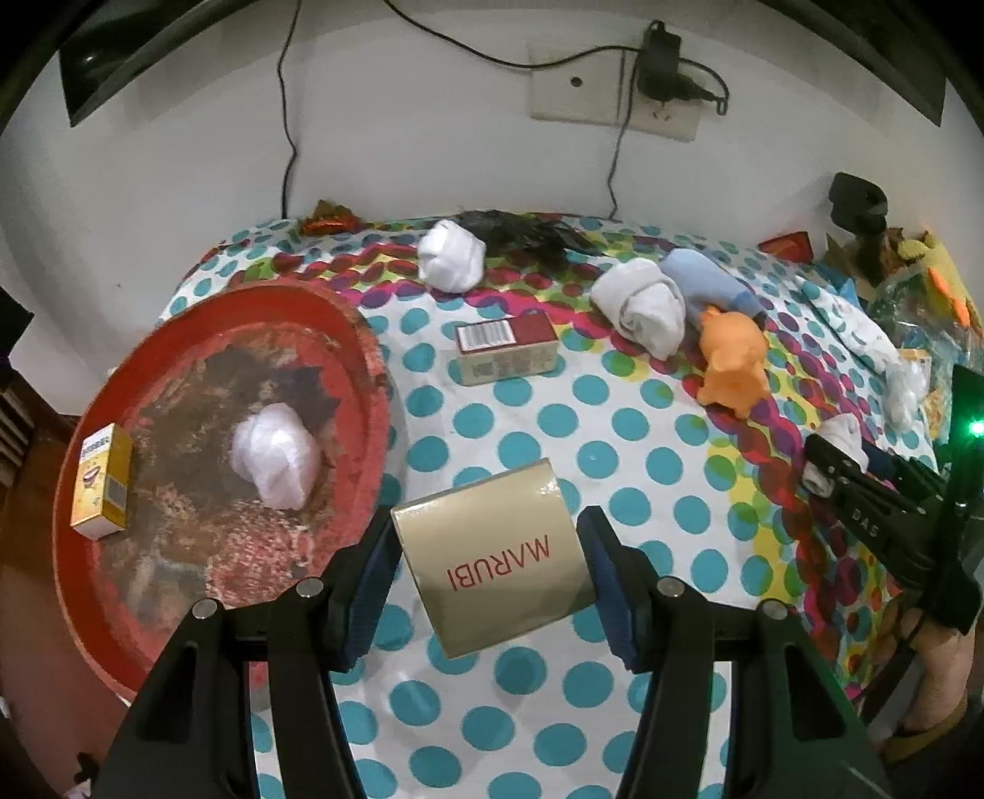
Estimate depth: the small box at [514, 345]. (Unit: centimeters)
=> Around 22.1 cm
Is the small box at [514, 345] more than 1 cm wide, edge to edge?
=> Yes
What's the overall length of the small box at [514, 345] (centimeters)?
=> Around 6.2 cm
